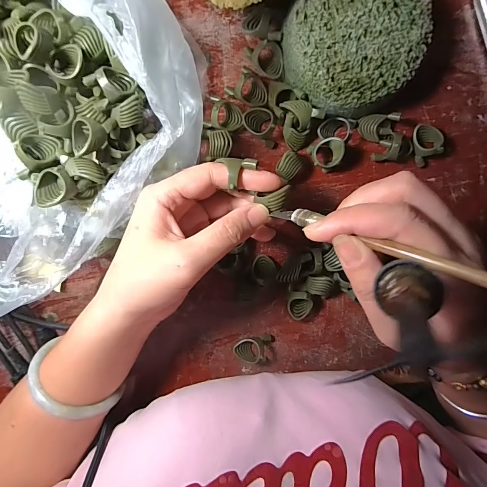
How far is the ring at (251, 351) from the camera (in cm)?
29.5
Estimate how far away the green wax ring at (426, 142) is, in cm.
28.1
